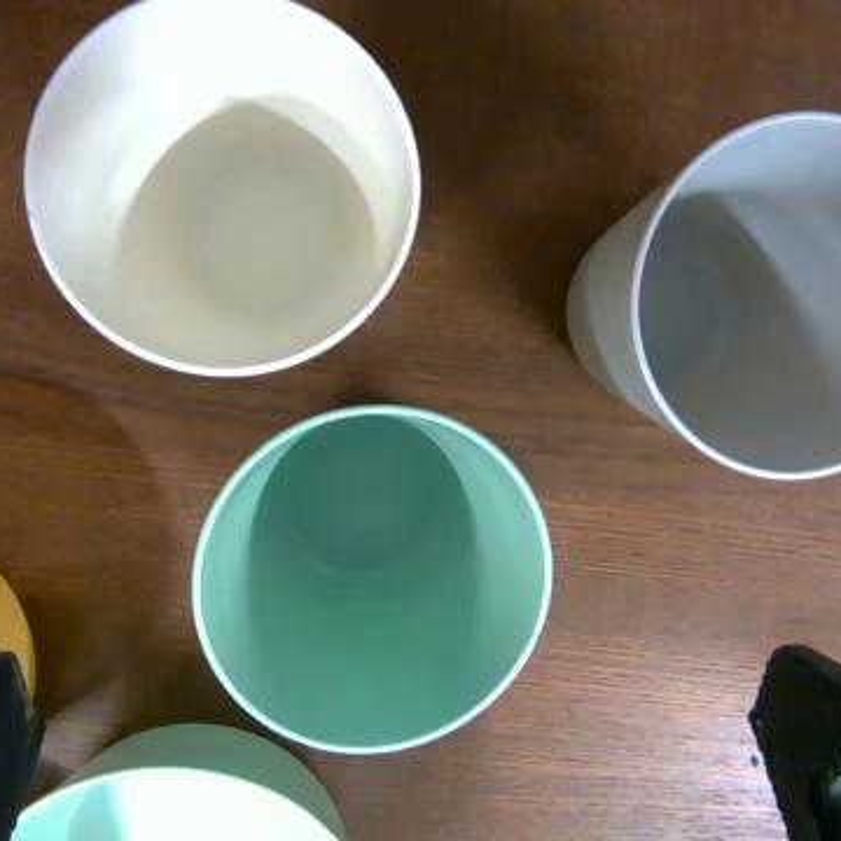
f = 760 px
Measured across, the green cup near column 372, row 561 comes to 7.6 cm.
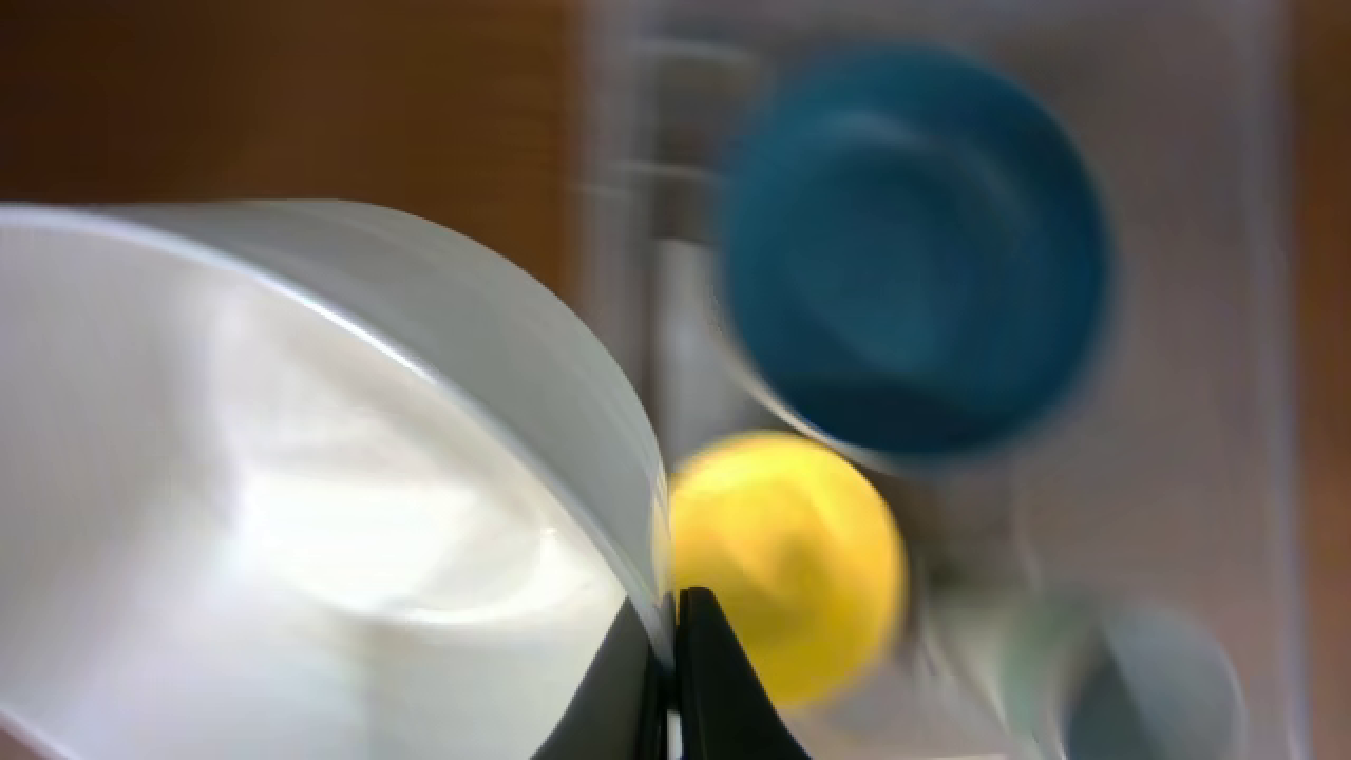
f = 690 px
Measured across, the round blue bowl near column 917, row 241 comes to 18.7 cm.
